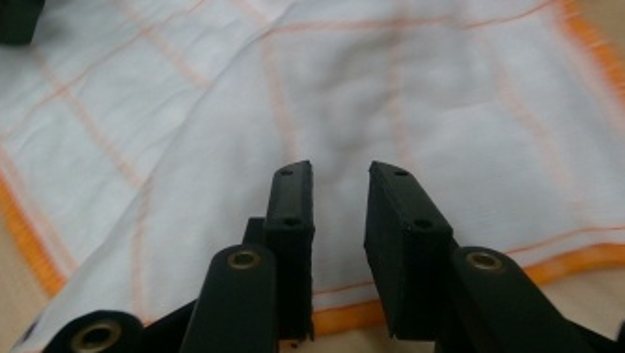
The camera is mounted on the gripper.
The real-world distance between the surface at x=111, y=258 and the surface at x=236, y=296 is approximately 7 cm.
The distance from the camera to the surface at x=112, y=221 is 14 cm.
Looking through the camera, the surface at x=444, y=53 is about 17 cm away.
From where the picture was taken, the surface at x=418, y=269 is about 8 cm away.
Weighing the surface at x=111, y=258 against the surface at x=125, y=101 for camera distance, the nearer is the surface at x=111, y=258.
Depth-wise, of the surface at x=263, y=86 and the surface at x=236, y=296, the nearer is the surface at x=236, y=296.
